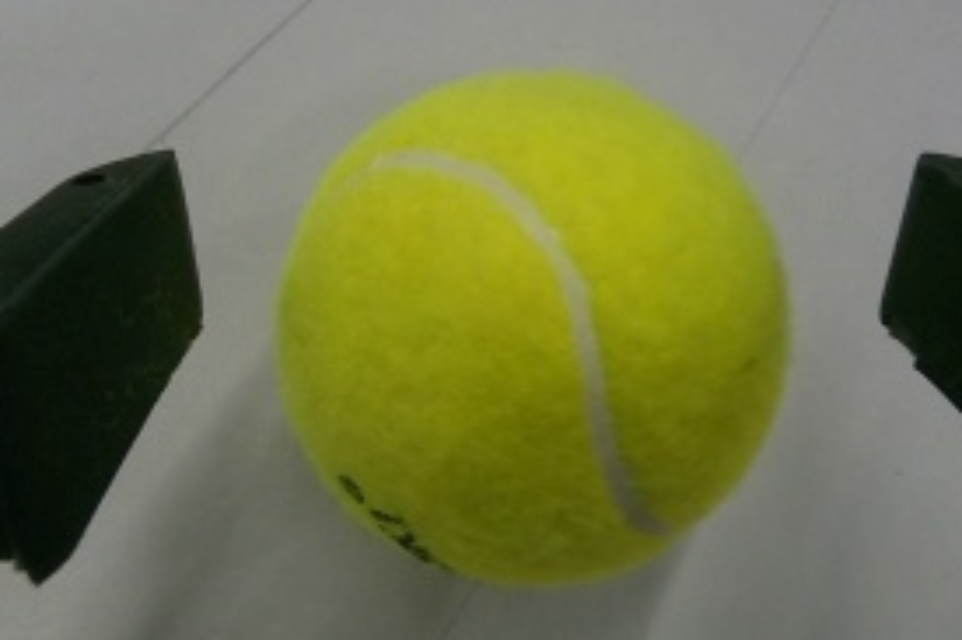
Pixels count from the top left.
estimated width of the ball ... 5.7 cm
